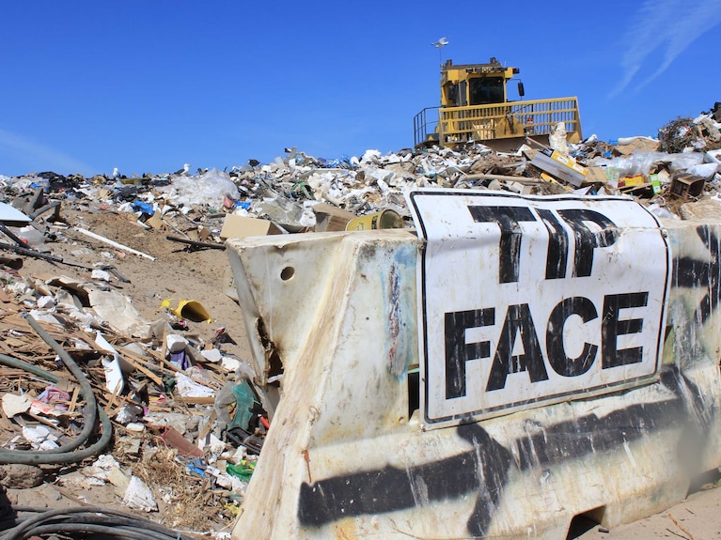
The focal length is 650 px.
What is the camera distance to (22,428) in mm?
3288

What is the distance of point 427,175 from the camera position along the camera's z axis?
13.4 meters

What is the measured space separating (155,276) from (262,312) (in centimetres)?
549

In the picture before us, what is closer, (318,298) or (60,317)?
(318,298)

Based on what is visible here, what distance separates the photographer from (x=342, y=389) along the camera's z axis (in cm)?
232

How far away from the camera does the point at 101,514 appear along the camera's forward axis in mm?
2628

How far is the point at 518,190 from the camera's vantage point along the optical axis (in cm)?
1055

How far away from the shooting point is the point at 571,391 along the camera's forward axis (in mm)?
2824

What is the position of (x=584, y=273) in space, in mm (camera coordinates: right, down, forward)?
(979, 16, 2821)

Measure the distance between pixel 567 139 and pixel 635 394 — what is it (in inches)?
573

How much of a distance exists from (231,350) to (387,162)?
10512 mm

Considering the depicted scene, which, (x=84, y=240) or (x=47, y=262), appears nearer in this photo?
(x=47, y=262)

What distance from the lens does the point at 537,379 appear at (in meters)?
2.73

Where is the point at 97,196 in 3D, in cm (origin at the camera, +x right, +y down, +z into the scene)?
(-476, -133, 1183)

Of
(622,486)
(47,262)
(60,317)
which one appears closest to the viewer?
(622,486)

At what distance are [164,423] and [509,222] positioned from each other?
2.34 m

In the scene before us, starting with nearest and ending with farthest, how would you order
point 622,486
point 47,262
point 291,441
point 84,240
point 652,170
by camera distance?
point 291,441 < point 622,486 < point 47,262 < point 84,240 < point 652,170

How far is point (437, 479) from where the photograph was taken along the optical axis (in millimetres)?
2399

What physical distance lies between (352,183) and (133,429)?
10.1 m

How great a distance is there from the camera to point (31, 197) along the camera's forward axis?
984 centimetres

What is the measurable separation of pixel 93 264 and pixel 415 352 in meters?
5.85

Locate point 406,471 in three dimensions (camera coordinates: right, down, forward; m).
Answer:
(0.17, 0.74, 2.37)

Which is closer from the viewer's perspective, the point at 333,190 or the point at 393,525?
the point at 393,525
